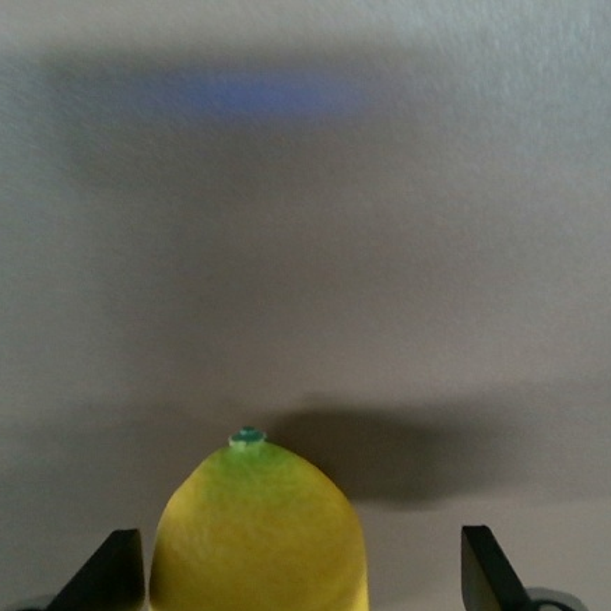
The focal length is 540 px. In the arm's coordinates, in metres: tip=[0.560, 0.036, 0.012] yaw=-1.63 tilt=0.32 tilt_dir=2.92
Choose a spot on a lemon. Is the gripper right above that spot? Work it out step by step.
Lemon: pixel (259, 558)
Spot straight below the gripper: (307, 500)
Gap right in the image ≈ -0.006 m
Gap up in the image ≈ 0.023 m, ignoring height (the point only appears below the landing spot because of the viewpoint)
Image right, in the arm's axes = (cos(yaw), sin(yaw)) = (cos(-1.63), sin(-1.63)) = (-0.059, -0.998)
Image up, in the arm's axes = (-sin(yaw), cos(yaw)) = (0.998, -0.059)
Move = gap right × image right + gap up × image up = -0.006 × (-0.059, -0.998) + 0.023 × (0.998, -0.059) = (0.023, 0.005) m
Goal = tip + move = (0.560, 0.036) + (0.023, 0.005) = (0.583, 0.041) m
Length of the move = √(0.023² + 0.005²) = 0.024 m
Lined up (within 0.02 m)? 0.024 ≥ 0.02, so no
